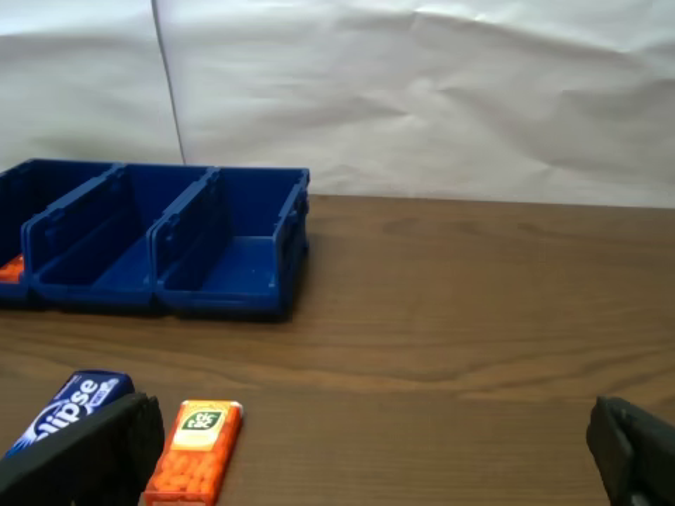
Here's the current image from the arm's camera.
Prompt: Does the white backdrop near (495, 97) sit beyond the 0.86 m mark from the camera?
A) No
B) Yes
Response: A)

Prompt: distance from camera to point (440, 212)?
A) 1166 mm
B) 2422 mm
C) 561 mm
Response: C)

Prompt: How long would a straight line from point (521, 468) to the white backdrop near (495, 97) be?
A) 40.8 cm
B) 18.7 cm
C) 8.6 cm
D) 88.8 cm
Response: A)

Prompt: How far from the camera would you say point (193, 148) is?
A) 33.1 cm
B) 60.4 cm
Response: B)

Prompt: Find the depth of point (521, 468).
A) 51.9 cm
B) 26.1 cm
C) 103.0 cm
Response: B)

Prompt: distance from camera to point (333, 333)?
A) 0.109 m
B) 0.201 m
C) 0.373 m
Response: C)

